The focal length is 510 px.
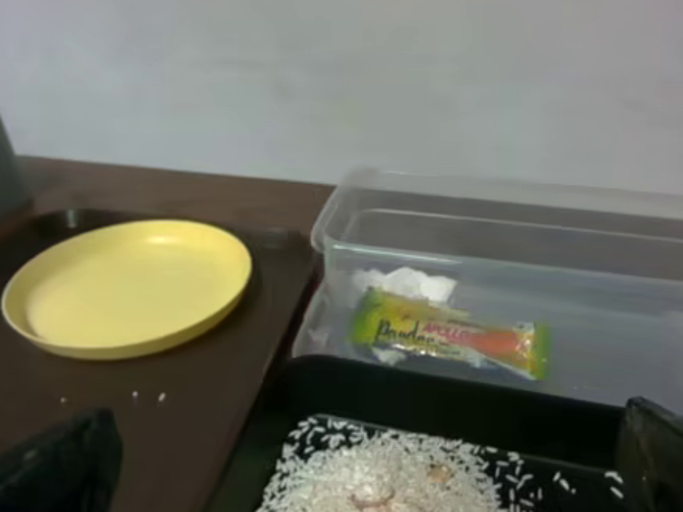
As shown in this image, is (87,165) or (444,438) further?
(87,165)

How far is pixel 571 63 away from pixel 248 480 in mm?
485

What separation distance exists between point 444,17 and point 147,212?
372 millimetres

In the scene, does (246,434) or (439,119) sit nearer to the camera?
(246,434)

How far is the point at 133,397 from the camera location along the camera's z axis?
0.319 m

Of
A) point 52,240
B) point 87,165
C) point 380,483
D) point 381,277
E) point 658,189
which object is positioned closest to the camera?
point 380,483

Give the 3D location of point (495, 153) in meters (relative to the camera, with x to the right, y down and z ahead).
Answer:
(0.174, -0.116, 0.565)

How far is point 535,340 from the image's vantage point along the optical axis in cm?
34.1

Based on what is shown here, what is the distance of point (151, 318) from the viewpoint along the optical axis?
387mm

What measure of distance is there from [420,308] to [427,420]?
0.086 m

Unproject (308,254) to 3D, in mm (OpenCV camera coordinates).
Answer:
(-29, -1, 464)

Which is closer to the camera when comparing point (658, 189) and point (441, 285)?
point (441, 285)

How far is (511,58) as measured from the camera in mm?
515

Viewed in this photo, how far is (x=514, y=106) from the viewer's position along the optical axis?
0.537 m

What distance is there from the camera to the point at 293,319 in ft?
1.251

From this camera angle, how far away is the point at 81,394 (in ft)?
1.057

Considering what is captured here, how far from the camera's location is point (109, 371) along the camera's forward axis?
34.0 centimetres

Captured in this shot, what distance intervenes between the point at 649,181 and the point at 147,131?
60.0 centimetres

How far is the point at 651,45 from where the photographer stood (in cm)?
48.1

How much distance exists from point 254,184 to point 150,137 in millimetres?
152

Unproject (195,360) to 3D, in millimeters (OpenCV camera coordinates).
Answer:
(-100, 72, 349)

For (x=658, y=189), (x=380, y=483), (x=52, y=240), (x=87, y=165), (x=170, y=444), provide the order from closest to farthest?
(x=380, y=483) < (x=170, y=444) < (x=52, y=240) < (x=658, y=189) < (x=87, y=165)

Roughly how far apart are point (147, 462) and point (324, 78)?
436 mm
